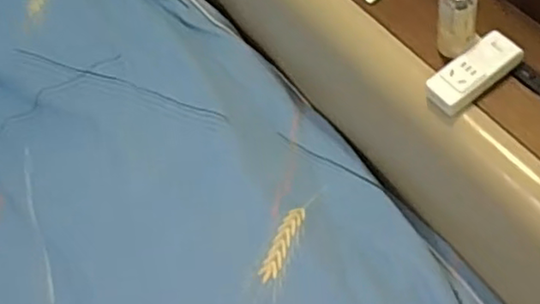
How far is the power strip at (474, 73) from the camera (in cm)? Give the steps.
Opposite edges: (433, 103), (512, 40)
Actual span ≈ 9.4 cm
Apparent span = √((512 − 433)² + (103 − 40)²) = 101 px
Focal length ≈ 660 px
Depth = focal length × actual span ÷ apparent span = 660 × 9.4 ÷ 101 = 61.4 cm
